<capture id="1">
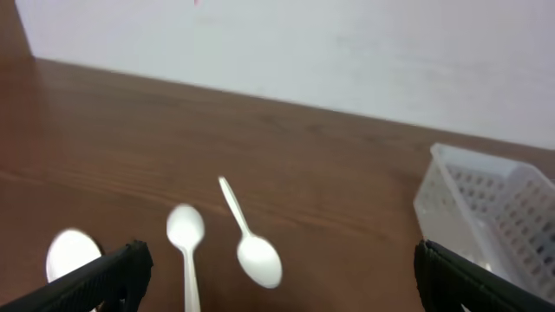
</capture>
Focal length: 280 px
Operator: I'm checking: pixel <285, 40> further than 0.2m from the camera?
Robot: yes
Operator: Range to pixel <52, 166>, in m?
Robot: About 0.337m from the camera.
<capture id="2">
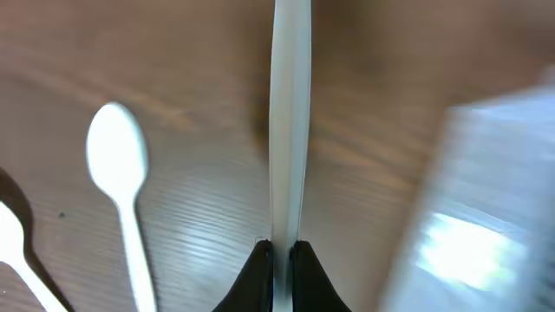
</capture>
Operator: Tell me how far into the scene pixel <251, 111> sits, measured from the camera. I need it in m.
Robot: About 0.206m from the camera.
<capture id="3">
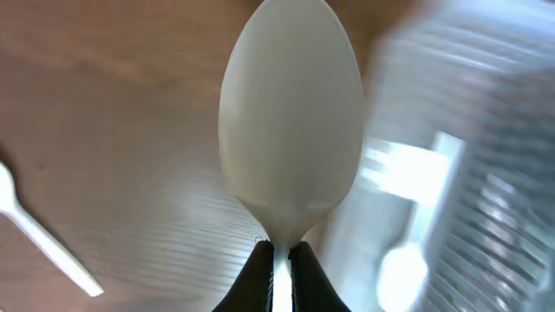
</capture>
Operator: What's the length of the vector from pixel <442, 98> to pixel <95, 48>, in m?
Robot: roughly 0.289m
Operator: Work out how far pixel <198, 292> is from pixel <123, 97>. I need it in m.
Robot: About 0.184m, straight-line.
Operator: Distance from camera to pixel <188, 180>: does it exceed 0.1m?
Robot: yes
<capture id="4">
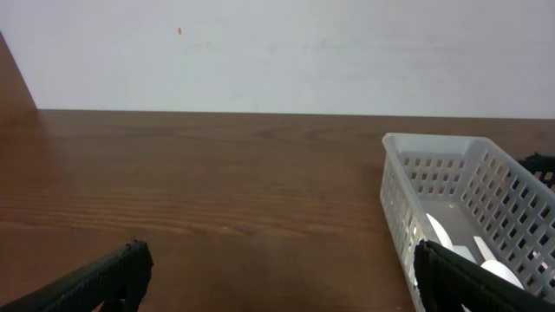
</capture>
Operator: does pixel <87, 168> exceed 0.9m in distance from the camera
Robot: no
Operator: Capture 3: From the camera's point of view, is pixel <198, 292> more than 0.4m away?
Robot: no
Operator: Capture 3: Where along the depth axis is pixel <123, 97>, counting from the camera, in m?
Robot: Looks like 0.225m.
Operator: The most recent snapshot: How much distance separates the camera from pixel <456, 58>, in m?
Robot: About 0.551m from the camera.
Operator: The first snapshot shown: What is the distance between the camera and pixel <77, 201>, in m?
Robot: Depth: 0.300m.
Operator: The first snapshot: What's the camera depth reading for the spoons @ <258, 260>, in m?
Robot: 0.265m.
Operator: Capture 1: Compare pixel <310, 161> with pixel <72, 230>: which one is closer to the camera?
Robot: I'd say pixel <72, 230>.
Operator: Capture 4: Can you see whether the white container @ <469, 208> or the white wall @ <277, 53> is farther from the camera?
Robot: Farther: the white wall
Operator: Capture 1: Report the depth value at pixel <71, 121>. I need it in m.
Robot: 0.422m, roughly.
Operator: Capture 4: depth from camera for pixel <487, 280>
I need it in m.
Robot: Depth: 0.064m.
